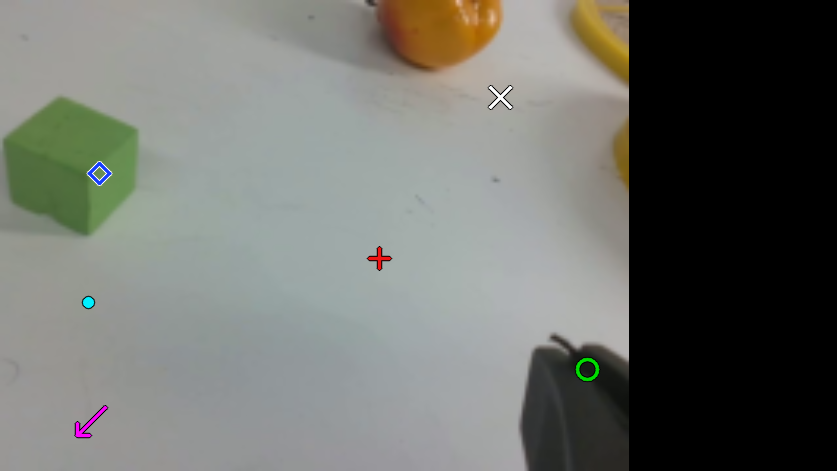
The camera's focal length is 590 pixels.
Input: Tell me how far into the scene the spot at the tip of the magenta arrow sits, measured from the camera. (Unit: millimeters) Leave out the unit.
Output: 193
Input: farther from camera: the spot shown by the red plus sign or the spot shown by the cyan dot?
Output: spot shown by the red plus sign
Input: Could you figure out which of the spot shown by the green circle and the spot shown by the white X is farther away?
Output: spot shown by the white X
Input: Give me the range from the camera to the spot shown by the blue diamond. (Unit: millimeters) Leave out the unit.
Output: 229
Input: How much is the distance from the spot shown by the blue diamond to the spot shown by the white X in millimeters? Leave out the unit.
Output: 290
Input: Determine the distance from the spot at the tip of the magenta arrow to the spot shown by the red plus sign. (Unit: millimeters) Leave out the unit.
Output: 146
